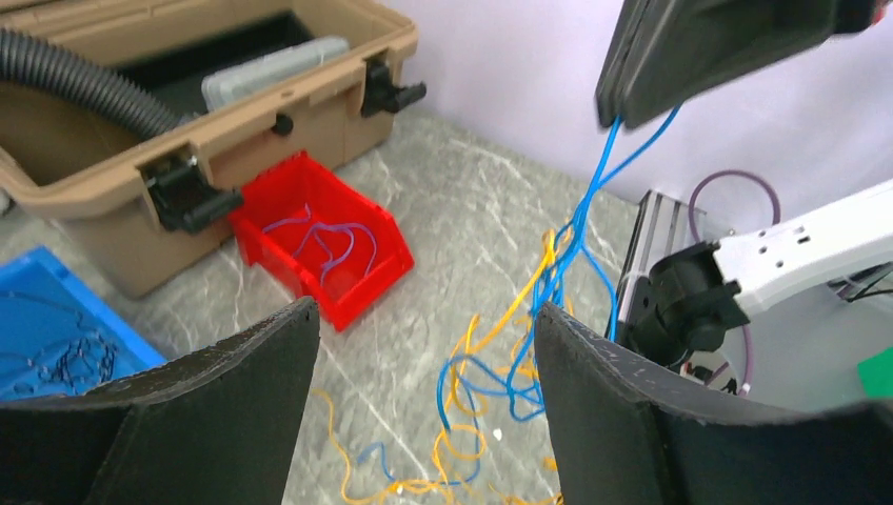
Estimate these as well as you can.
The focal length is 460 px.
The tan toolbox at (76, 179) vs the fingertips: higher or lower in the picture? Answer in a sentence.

The tan toolbox at (76, 179) is higher in the picture.

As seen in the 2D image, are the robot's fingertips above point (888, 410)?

Yes.

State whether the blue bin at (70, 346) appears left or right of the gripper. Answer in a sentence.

With the gripper as reference, the blue bin at (70, 346) sits to the left.

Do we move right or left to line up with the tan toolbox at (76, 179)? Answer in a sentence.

To center on the tan toolbox at (76, 179), the arm must translate left.

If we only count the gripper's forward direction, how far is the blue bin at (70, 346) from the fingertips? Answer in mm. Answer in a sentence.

For the fingertips to be even with the blue bin at (70, 346), the arm must advance 110 millimeters.

